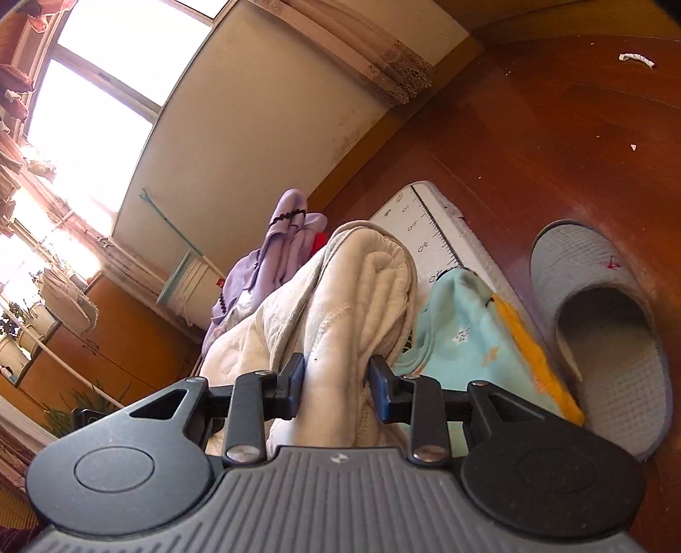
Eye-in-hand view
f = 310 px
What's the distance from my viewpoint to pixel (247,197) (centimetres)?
about 147.0 centimetres
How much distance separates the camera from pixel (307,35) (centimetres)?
about 91.2 centimetres
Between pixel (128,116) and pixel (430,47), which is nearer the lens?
pixel (430,47)
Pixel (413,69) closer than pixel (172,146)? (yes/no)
yes
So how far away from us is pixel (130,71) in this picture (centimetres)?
about 105.1 centimetres
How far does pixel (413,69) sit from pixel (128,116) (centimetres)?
about 139.3 centimetres
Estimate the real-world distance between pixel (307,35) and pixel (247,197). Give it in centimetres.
about 82.1 centimetres
